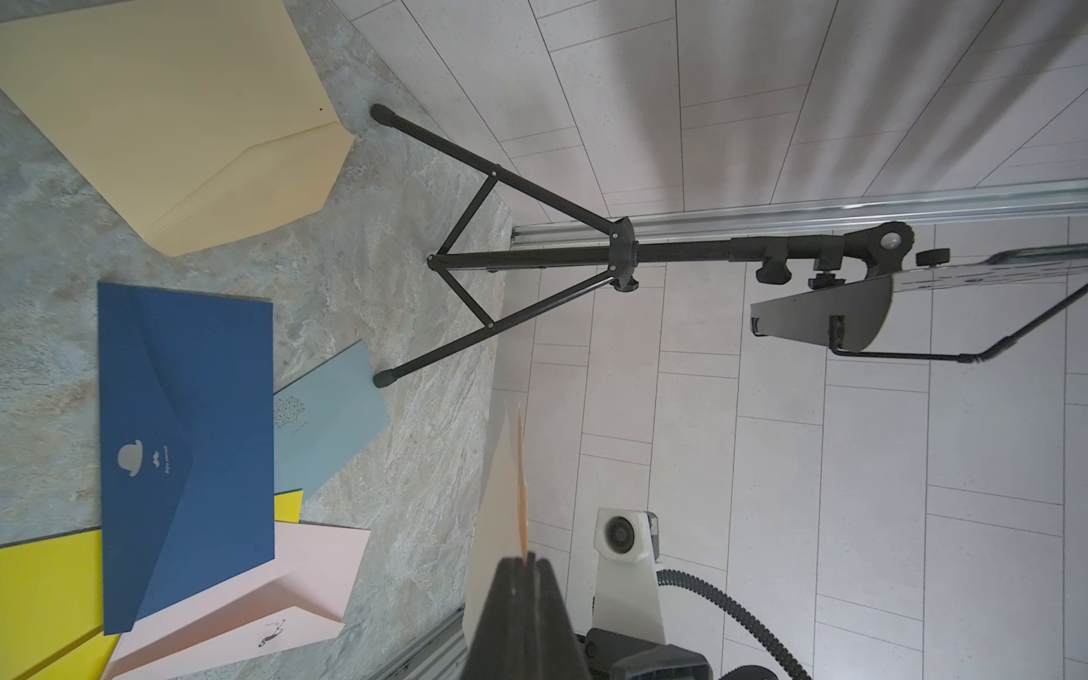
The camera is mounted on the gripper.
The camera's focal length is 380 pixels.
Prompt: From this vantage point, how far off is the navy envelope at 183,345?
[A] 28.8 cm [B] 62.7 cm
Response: [A] 28.8 cm

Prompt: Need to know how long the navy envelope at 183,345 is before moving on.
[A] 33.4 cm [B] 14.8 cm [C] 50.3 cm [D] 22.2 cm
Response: [D] 22.2 cm

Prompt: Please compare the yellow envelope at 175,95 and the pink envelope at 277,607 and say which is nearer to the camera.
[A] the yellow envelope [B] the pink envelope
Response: [A] the yellow envelope

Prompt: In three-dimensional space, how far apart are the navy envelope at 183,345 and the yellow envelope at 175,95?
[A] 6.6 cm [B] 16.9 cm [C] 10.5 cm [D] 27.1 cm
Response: [B] 16.9 cm

